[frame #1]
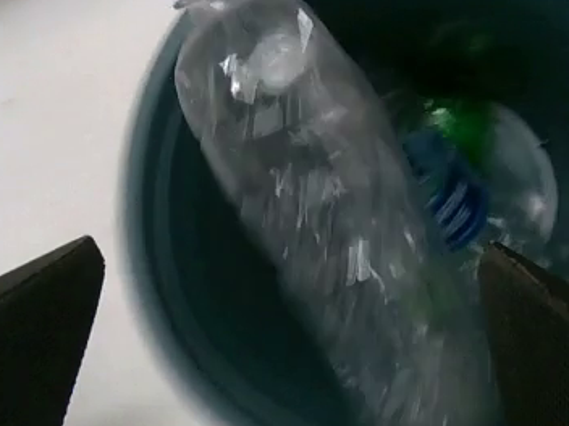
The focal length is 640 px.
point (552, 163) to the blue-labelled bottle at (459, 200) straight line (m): 0.13
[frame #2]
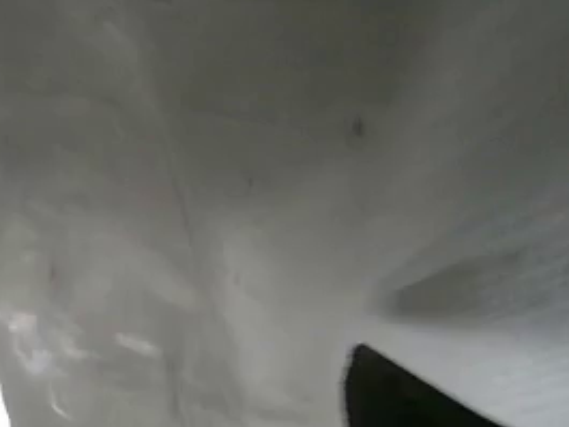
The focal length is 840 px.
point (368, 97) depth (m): 0.12
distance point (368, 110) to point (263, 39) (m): 0.02
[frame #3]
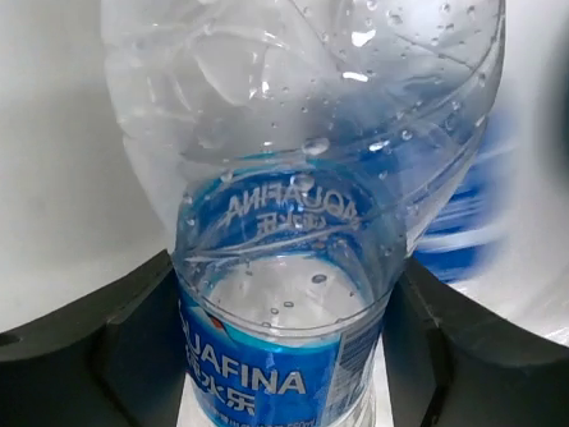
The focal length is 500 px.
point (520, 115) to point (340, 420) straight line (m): 0.18
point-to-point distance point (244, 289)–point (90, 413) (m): 0.03
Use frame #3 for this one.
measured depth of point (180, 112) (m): 0.17
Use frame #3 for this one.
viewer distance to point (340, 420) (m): 0.12
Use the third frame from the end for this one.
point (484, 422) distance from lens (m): 0.25
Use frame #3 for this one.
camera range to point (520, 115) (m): 0.24
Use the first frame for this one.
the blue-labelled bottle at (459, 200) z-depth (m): 0.32
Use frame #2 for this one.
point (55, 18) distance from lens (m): 0.11
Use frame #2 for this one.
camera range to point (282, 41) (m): 0.11
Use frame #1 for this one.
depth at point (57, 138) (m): 0.57
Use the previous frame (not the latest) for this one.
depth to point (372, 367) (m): 0.14
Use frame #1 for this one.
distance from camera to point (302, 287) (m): 0.26
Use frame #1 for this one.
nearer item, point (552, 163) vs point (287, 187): point (287, 187)
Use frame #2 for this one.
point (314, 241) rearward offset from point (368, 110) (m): 0.03
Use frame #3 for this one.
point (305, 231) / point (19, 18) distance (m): 0.11
